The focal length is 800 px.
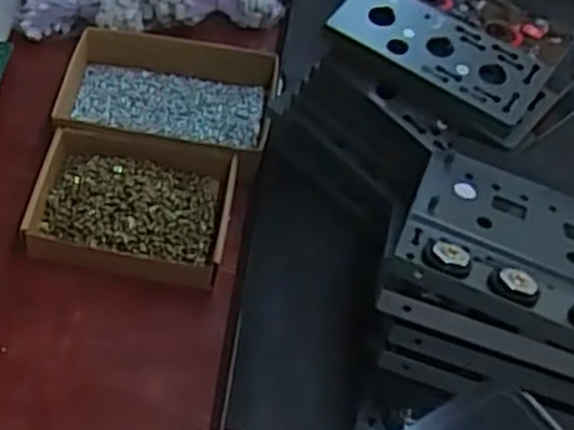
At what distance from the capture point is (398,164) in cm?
65.9

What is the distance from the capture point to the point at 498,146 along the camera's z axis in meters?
0.624

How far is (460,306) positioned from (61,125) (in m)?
0.415

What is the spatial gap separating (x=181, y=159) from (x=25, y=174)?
151 millimetres

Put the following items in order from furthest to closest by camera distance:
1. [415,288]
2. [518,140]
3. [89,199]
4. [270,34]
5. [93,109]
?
1. [270,34]
2. [93,109]
3. [89,199]
4. [518,140]
5. [415,288]

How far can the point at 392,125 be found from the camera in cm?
65.2

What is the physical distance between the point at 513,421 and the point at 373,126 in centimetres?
40.9

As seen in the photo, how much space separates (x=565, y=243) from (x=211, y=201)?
0.312 metres

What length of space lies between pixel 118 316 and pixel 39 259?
0.087 meters

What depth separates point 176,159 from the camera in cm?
76.1

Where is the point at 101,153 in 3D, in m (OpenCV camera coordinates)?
(-0.181, -0.061, 0.761)

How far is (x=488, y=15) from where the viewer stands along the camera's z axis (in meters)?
0.676

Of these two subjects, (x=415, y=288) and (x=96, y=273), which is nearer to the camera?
(x=415, y=288)

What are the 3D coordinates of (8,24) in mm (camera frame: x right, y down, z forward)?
(-311, -214, 850)

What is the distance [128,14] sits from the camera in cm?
86.4

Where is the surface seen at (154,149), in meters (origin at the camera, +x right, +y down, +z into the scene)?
(-0.128, -0.063, 0.754)

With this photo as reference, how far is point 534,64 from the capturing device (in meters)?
0.643

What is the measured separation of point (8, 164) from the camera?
0.736 m

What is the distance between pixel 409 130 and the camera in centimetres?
64.8

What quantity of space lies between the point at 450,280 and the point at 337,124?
207 millimetres

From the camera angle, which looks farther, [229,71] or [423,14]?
[229,71]

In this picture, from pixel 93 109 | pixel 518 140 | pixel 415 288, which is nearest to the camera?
pixel 415 288

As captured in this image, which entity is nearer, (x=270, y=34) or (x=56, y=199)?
(x=56, y=199)
